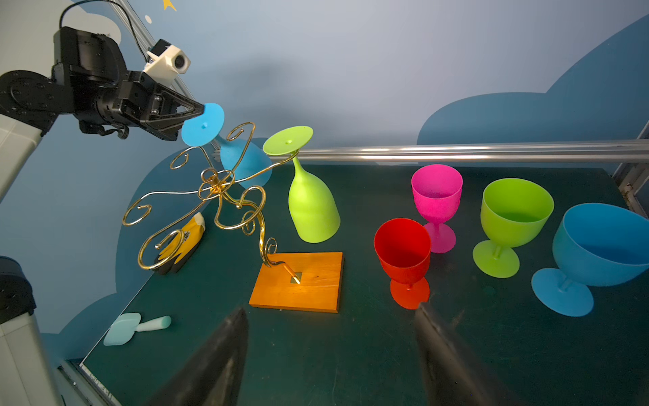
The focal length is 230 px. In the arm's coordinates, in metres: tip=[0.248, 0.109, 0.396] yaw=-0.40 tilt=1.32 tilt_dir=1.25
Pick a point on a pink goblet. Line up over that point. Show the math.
Pink goblet: at (436, 179)
Going straight down, the gripper lands: below the picture
Offset right in the picture ≈ 0.153 m
Offset up in the picture ≈ 0.303 m
Picture right, in the arm's axes = (cos(yaw), sin(yaw)) = (cos(-0.40), sin(-0.40)) = (0.921, -0.389)
Picture up, in the arm's axes = (-sin(yaw), cos(yaw)) = (0.389, 0.921)
Move = offset right · picture right + offset up · picture up = 0.153 · (0.921, -0.389) + 0.303 · (0.389, 0.921) = (0.259, 0.220) m
Target = tip + move = (0.248, 0.109) + (0.259, 0.220) = (0.507, 0.329) m
Length of the move = √(0.259² + 0.220²) = 0.340 m
Lined up to begin with (within 0.02 m)? 0.340 ≥ 0.02, so no
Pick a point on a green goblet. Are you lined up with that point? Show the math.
Green goblet: at (517, 209)
Going straight down, the gripper lands: below the picture
Offset right in the picture ≈ 0.252 m
Offset up in the picture ≈ 0.217 m
Picture right, in the arm's axes = (cos(yaw), sin(yaw)) = (cos(-0.40), sin(-0.40)) = (0.921, -0.389)
Picture up, in the arm's axes = (-sin(yaw), cos(yaw)) = (0.389, 0.921)
Move = offset right · picture right + offset up · picture up = 0.252 · (0.921, -0.389) + 0.217 · (0.389, 0.921) = (0.317, 0.102) m
Target = tip + move = (0.248, 0.109) + (0.317, 0.102) = (0.565, 0.211) m
Length of the move = √(0.317² + 0.102²) = 0.333 m
Lined up (within 0.02 m)? 0.333 ≥ 0.02, so no
